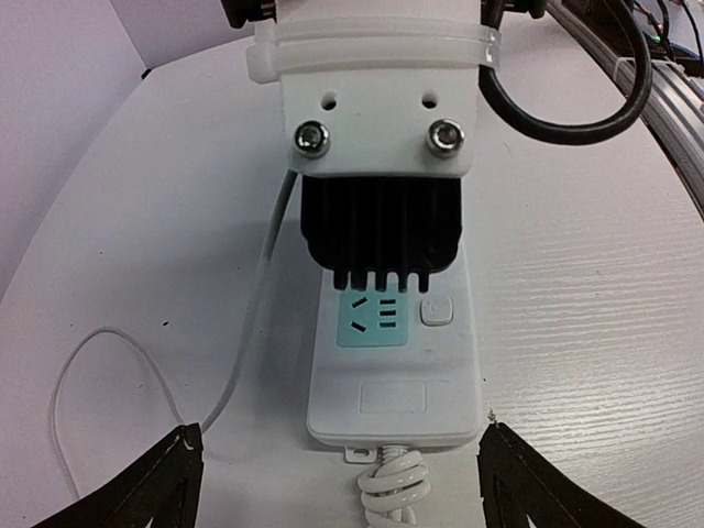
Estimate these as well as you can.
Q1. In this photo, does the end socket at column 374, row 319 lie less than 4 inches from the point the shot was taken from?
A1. no

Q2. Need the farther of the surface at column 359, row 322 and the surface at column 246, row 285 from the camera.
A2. the surface at column 246, row 285

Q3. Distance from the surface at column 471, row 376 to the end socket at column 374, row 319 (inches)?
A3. 2.1 inches

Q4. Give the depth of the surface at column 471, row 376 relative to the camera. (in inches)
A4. 6.0 inches

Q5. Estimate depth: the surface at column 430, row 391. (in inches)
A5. 6.1 inches

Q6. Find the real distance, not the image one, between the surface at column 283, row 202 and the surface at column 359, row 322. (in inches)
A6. 5.5 inches

